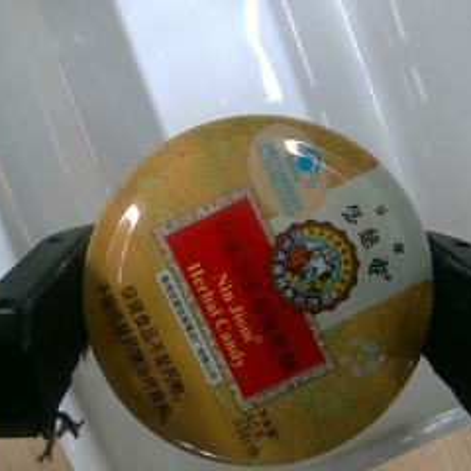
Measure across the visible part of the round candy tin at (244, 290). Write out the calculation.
Physical size ≈ 6.6 cm
Edges: (85, 290), (430, 290)
Size in the image = 430 - 85 = 345 px
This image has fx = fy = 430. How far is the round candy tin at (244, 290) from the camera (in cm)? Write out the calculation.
Depth = focal length · physical size / size in the image = 430 · 6.6 / 345 = 8.2 cm
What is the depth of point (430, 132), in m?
0.208
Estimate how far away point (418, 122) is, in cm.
21.2
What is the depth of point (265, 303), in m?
0.079
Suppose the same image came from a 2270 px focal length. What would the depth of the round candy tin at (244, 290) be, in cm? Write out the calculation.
Depth = focal length · physical size / size in the image = 2270 · 6.6 / 345 = 43.4 cm
